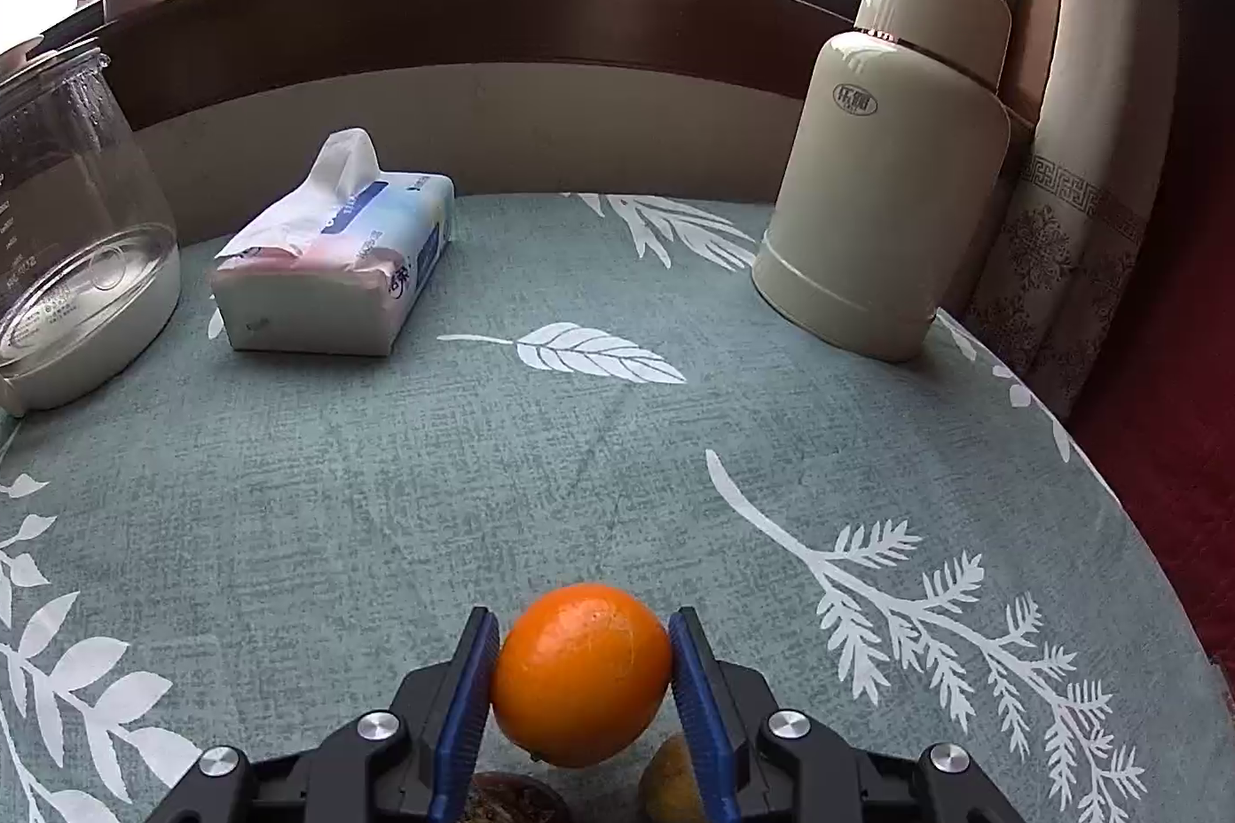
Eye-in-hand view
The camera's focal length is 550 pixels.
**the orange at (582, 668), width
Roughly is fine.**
~4 centimetres

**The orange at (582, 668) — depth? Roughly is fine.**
~10 centimetres

